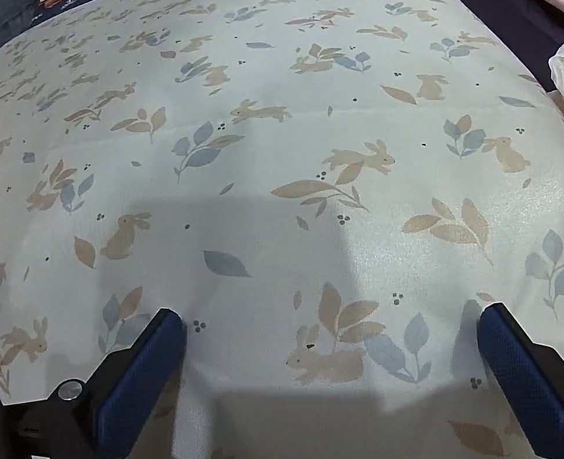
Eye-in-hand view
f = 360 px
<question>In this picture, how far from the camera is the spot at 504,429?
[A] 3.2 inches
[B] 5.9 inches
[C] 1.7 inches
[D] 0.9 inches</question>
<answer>A</answer>
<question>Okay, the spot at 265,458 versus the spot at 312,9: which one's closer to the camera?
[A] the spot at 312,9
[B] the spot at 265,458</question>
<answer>B</answer>
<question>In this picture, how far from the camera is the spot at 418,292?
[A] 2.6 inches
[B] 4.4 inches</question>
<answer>B</answer>
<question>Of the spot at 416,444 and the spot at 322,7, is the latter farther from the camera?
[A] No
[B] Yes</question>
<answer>B</answer>
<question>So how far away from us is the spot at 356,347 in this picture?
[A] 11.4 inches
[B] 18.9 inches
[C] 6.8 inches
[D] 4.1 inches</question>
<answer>D</answer>
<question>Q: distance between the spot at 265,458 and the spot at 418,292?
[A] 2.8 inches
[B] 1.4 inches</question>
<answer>A</answer>
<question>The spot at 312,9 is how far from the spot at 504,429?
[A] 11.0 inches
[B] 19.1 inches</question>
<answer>A</answer>
